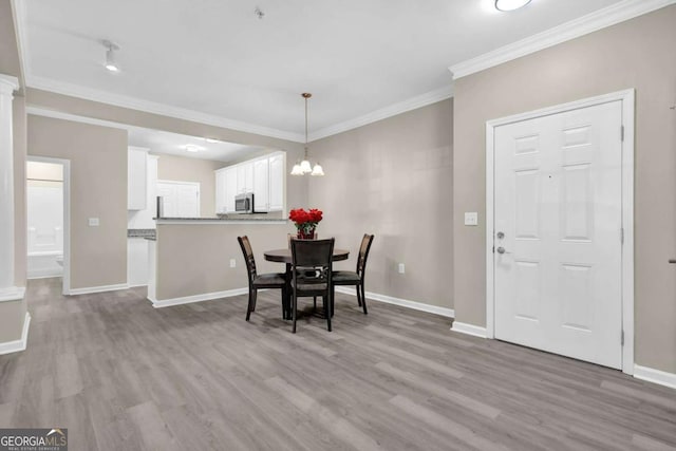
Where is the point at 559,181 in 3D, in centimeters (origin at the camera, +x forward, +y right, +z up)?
(267, 176, 35)

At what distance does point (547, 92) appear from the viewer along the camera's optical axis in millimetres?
2734

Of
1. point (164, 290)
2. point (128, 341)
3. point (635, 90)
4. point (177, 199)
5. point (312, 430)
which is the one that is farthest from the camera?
point (177, 199)

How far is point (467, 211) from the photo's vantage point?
10.6ft

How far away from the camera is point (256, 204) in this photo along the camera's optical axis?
6453mm

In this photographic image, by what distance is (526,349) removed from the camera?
282 cm

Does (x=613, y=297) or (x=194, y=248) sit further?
(x=194, y=248)

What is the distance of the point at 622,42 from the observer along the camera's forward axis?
7.88ft

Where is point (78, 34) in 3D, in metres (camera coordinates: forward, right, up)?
(2.77, -2.13, 1.57)

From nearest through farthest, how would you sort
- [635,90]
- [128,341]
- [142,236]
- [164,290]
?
[635,90] < [128,341] < [164,290] < [142,236]

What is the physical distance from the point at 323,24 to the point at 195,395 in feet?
9.17

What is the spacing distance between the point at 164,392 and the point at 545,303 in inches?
113

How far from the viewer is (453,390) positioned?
6.97ft

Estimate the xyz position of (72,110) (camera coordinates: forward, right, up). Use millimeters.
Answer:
(3758, -2964, 1285)

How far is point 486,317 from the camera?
3082 millimetres

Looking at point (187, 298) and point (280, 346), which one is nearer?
point (280, 346)

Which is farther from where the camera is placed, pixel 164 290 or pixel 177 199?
pixel 177 199

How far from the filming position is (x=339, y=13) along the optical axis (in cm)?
251

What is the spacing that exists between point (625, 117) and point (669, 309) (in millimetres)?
1334

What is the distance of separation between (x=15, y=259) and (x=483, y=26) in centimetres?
462

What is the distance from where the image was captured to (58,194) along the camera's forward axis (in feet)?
24.3

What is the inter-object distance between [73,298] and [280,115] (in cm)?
382

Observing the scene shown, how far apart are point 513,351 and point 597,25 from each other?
2567 mm
